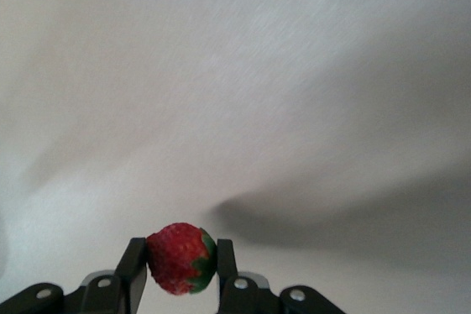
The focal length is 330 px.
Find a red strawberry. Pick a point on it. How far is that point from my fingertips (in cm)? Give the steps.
Where the fingertips would meet: pixel (183, 258), depth ≈ 16.4 cm
Red strawberry: pixel (182, 260), depth ≈ 13.9 cm
Ahead = object depth − fingertip depth = 13.9 − 16.4 = -2.5 cm
Right of the fingertips ≈ 0.1 cm
Down from the fingertips ≈ -0.8 cm
Total distance = √(ahead² + right² + down²) = √((-2.5)² + 0.1² + (-0.8)²) = 2.6 cm
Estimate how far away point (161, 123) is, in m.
0.20
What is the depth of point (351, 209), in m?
0.16
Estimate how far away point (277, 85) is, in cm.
16.0
